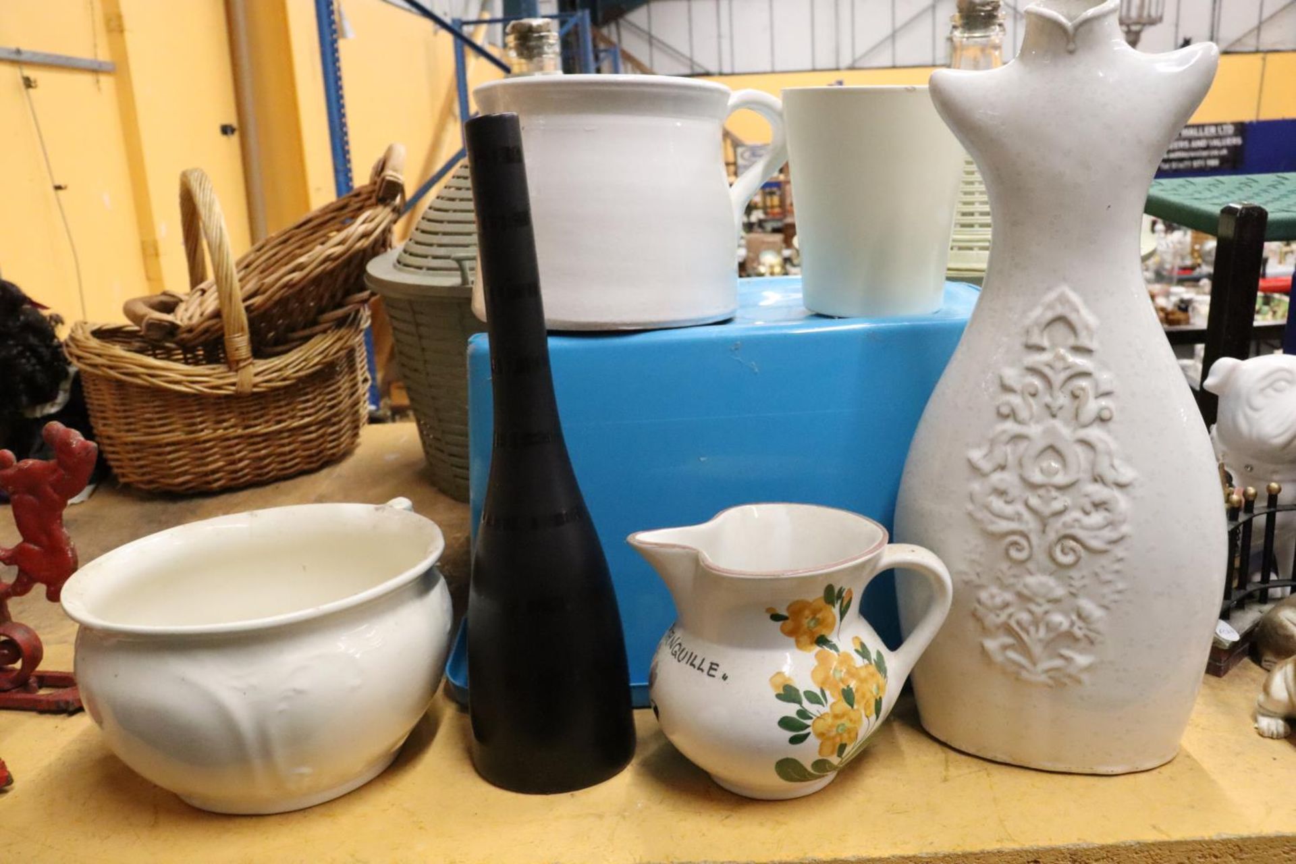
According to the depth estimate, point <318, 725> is eighty-five centimetres from the camera.
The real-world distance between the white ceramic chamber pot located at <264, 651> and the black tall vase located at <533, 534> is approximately seventeen centimetres.
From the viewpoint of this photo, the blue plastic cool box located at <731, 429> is ninety-six centimetres away.
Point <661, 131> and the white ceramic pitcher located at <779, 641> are thirty-three centimetres apart.
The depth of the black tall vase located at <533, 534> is eighty-seven centimetres.
